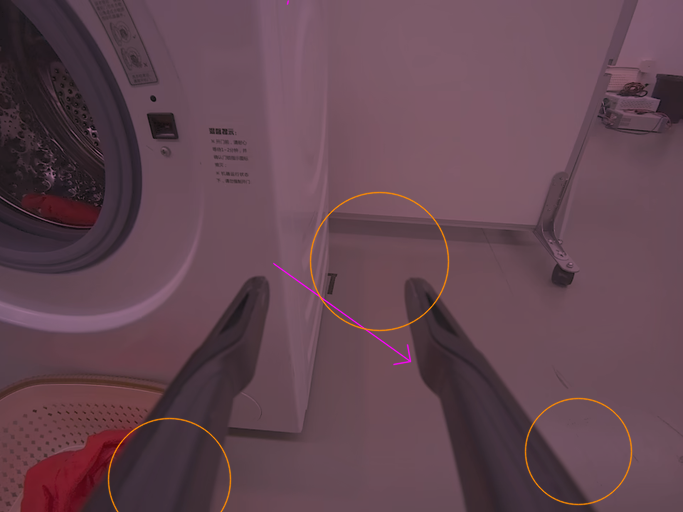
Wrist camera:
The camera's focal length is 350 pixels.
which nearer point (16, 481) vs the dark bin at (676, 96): Point (16, 481)
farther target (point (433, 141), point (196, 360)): Point (433, 141)
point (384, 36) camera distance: 75 cm
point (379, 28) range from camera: 74 cm
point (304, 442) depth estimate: 53 cm
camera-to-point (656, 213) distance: 121 cm
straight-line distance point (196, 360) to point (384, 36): 85 cm
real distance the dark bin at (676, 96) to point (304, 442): 305 cm
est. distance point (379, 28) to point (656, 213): 114 cm
